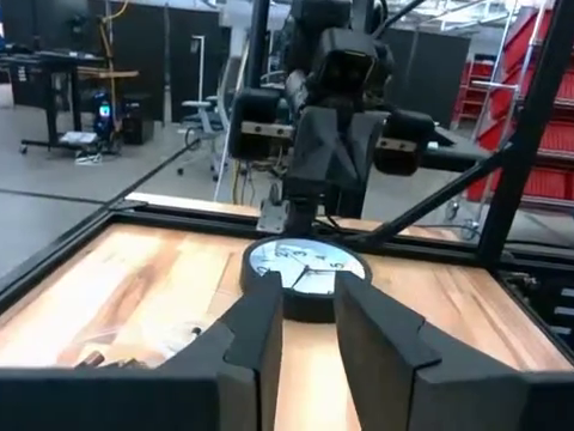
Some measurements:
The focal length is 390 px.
In the actual world, point (x=8, y=43) is how far from point (x=32, y=202)? Answer in a sentence.
Answer: The distance is about 2.08 metres.
I need to know which of point (x=8, y=43) and point (x=464, y=357) is farther from the camera. Answer in a sentence.
Answer: The more distant is point (x=8, y=43).
Which of point (x=474, y=177) and point (x=346, y=289) is at the front, depth-wise? Answer in a sentence.
Answer: Point (x=346, y=289) is nearer.
Please report the distance between the lens and point (x=32, y=202). Tell me briefly.
Answer: Looks like 2.63 metres.
Which sits closer to the camera, point (x=530, y=219) or point (x=7, y=58), in this frame? Answer in a sentence.
Answer: Point (x=530, y=219) is nearer.
